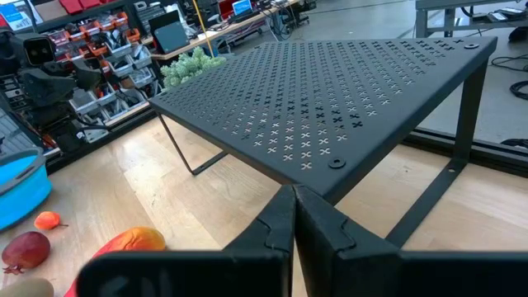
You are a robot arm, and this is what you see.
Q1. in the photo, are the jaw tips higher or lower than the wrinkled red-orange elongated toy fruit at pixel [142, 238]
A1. Higher.

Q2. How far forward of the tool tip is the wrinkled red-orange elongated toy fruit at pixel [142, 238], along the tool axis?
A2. Roughly 13.5 centimetres.

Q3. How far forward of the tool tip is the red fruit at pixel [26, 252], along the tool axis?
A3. Roughly 18.1 centimetres.

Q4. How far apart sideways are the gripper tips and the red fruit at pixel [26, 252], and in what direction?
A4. Left 32.6 centimetres.

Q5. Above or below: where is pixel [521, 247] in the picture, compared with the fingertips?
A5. Below.

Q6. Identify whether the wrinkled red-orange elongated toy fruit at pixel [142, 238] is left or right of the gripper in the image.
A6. Left.

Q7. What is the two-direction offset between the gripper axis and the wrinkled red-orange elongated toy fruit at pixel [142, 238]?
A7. Left 14.3 centimetres / down 13.2 centimetres.

